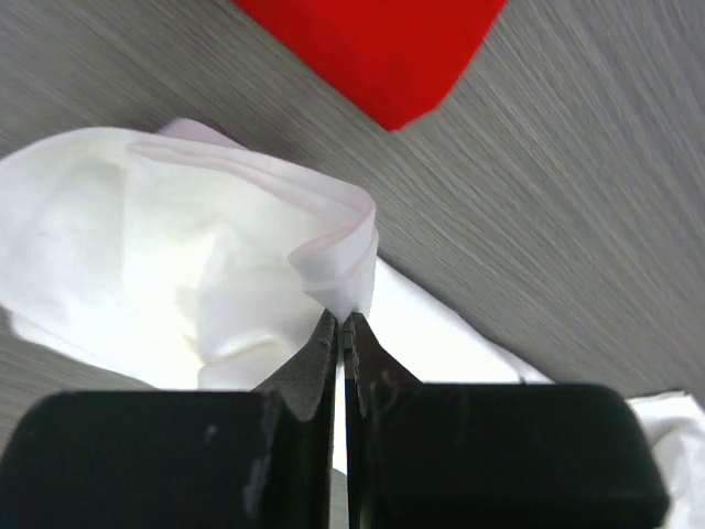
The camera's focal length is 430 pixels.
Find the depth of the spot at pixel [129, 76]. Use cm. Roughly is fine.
approx. 16 cm
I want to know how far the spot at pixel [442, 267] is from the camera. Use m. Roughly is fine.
approx. 0.24 m
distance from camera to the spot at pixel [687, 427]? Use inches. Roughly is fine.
approx. 15 in
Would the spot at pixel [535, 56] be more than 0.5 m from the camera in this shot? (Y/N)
N
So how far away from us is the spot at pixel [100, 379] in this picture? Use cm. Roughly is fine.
approx. 21 cm
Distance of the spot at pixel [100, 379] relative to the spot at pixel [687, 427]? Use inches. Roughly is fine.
approx. 18 in
